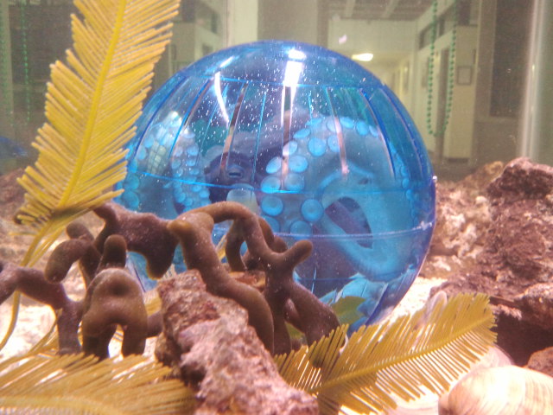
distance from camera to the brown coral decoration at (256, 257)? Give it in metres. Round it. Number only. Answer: 0.51
